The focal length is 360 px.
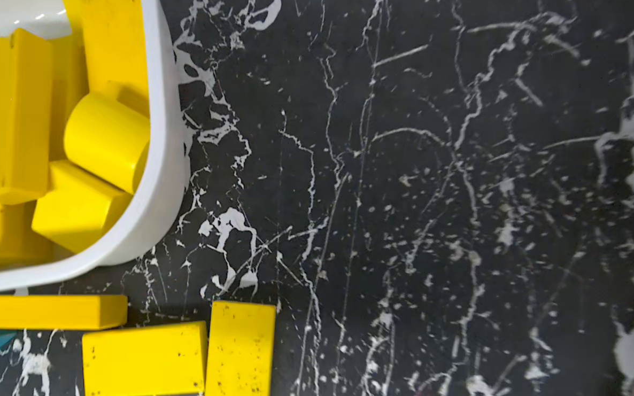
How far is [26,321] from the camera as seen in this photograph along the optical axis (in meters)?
0.138

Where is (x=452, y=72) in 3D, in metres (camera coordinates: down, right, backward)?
(-0.057, 0.065, -0.207)

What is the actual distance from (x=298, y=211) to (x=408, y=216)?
5.4 cm

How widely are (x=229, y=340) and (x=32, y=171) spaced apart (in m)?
0.106

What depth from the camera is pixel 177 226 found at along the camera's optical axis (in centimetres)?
18.0

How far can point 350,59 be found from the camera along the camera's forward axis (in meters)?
0.205

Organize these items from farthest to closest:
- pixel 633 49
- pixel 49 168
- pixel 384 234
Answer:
pixel 633 49
pixel 384 234
pixel 49 168

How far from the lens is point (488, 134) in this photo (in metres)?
0.201

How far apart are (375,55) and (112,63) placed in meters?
0.130

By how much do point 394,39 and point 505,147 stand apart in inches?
2.95

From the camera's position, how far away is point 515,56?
0.210 m

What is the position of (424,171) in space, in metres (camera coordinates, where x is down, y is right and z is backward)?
(-0.010, 0.051, -0.195)

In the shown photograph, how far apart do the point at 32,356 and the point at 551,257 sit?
265mm

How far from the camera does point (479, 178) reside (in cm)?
19.6

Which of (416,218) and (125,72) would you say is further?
(416,218)

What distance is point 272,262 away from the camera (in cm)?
18.0

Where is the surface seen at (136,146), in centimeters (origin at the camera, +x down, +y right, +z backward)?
(-1.9, -7.0, -13.3)

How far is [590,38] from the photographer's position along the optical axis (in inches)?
8.41

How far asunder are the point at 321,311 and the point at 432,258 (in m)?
0.059

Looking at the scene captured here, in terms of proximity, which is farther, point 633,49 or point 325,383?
point 633,49

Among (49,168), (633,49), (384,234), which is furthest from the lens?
(633,49)

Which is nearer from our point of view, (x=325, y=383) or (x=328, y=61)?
(x=325, y=383)

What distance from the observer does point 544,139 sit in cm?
20.2
